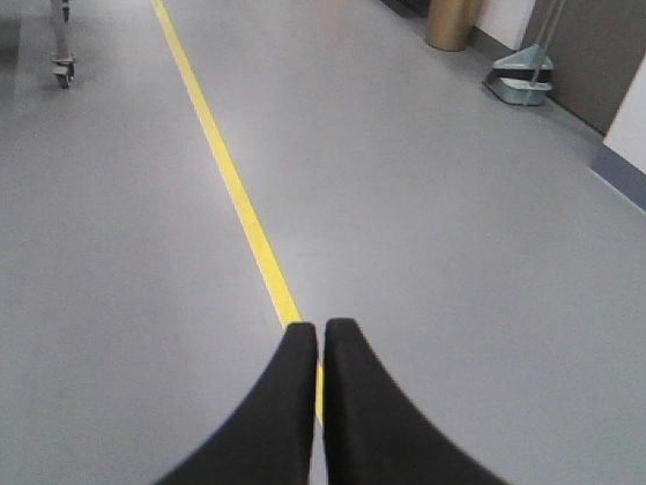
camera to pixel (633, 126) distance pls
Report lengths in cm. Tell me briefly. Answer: The camera sees pixel (633, 126) at a depth of 211.1 cm.
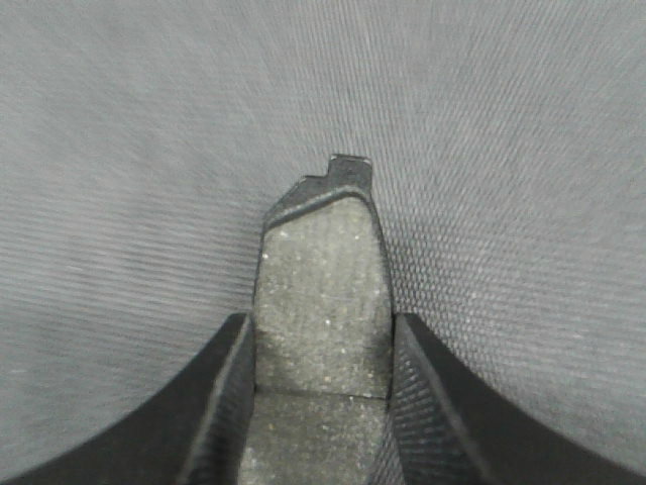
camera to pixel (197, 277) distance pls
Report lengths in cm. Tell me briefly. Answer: The camera sees pixel (197, 277) at a depth of 15.8 cm.
